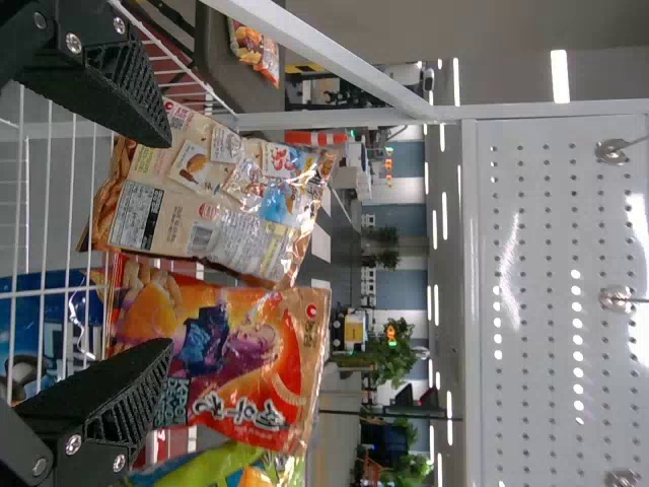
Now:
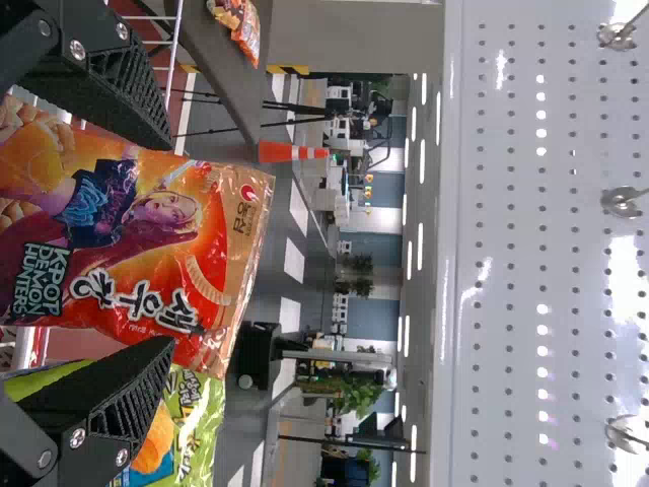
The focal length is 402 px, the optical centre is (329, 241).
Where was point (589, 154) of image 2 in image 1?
[589, 258]
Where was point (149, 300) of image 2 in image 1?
[248, 409]
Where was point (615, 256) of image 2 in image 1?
[612, 343]
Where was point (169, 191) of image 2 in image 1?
[253, 323]
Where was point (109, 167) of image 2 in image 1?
[208, 313]
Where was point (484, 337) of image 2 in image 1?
[505, 412]
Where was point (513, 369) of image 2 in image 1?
[530, 437]
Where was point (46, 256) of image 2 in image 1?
[173, 385]
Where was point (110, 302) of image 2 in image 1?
[220, 415]
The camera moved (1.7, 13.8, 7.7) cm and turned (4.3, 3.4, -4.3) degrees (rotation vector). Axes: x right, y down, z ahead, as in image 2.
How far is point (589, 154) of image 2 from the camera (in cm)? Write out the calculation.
Match in image 1: (589, 258)
Lens distortion: small
Corrected for the turn = (589, 258) rotated by (-4.3, -3.4, 4.3) degrees = (555, 305)
Shift in y = 305 - 154 = 151 px
Pixels from centre = 305 - 241 = 64 px
Depth = (focal length × move down - pixels from centre × move ahead) / shift = (402 × 13.8 - 64 × 7.7) / 151 = (5547.6 - 492.8) / 151 = 5054.8 / 151 = 33.5 cm
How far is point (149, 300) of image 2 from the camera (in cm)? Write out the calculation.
Match in image 1: (248, 409)
Lens distortion: small
Corrected for the turn = (248, 409) rotated by (-4.3, -3.4, 4.3) degrees = (205, 441)
Shift in y = 441 - 300 = 141 px
Pixels from centre = 441 - 241 = 200 px
Depth = (focal length × move down - pixels from centre × move ahead) / shift = (402 × 13.8 - 200 × 7.7) / 141 = (5547.6 - 1540) / 141 = 4007.6 / 141 = 28.4 cm
